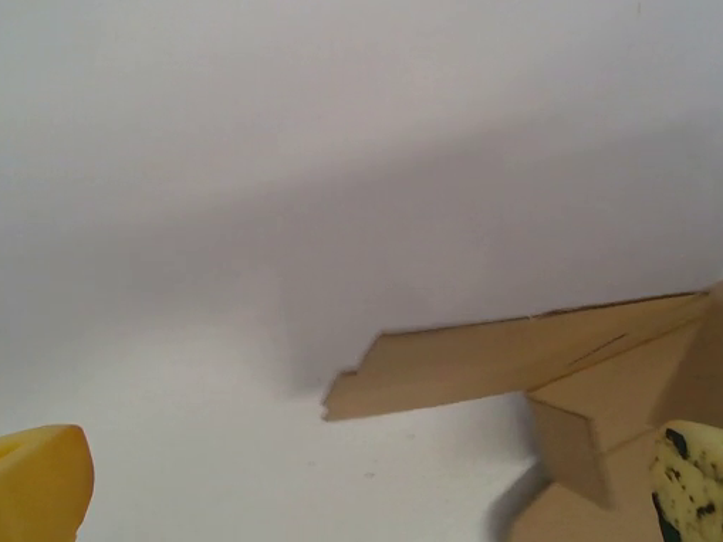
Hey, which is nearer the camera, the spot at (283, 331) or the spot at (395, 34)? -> Looks like the spot at (283, 331).
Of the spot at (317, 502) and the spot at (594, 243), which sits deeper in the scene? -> The spot at (594, 243) is more distant.
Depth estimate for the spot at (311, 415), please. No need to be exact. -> That's 0.22 meters.
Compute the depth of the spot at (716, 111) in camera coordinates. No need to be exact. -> The depth is 0.33 meters.
